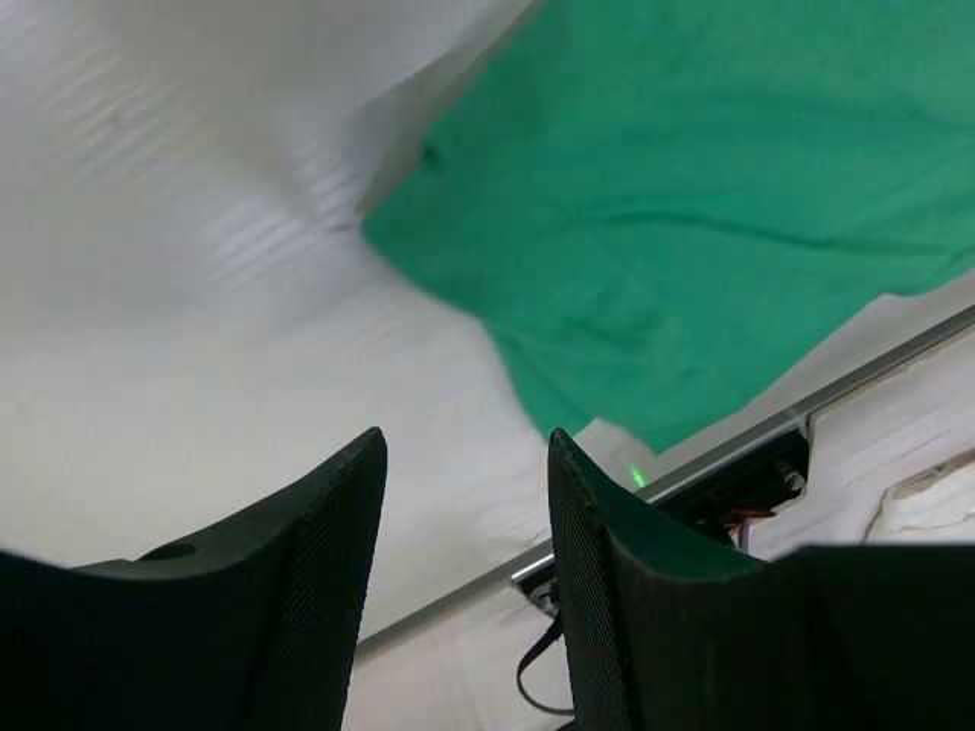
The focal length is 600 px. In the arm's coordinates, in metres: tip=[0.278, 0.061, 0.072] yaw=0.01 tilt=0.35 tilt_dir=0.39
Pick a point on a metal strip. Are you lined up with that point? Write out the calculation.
Metal strip: pixel (773, 427)
Spot straight below the gripper: (405, 292)
Gap right in the image ~ 0.209 m
Gap up in the image ~ -0.151 m
Image right, in the arm's axes = (cos(yaw), sin(yaw)) = (cos(0.01), sin(0.01)) = (1.000, 0.010)
Image up, in the arm's axes = (-sin(yaw), cos(yaw)) = (-0.010, 1.000)
Move = gap right * image right + gap up * image up = 0.209 * (1.000, 0.010) + (-0.151) * (-0.010, 1.000) = (0.211, -0.149) m
Target = tip + move = (0.278, 0.061) + (0.211, -0.149) = (0.489, -0.088) m
Length of the move = sqrt(0.211**2 + (-0.149)**2) = 0.258 m
Lined up (within 0.02 m)? 0.258 >= 0.02, so no
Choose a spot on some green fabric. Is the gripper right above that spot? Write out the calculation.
Green fabric: pixel (672, 189)
Spot straight below the gripper: (405, 292)
Gap right in the image ~ 0.090 m
Gap up in the image ~ 0.024 m
Image right, in the arm's axes = (cos(yaw), sin(yaw)) = (cos(0.01), sin(0.01)) = (1.000, 0.010)
Image up, in the arm's axes = (-sin(yaw), cos(yaw)) = (-0.010, 1.000)
Move = gap right * image right + gap up * image up = 0.090 * (1.000, 0.010) + 0.024 * (-0.010, 1.000) = (0.090, 0.025) m
Target = tip + move = (0.278, 0.061) + (0.090, 0.025) = (0.368, 0.086) m
Length of the move = sqrt(0.090**2 + 0.025**2) = 0.093 m
Lined up (within 0.02 m)? 0.093 >= 0.02, so no
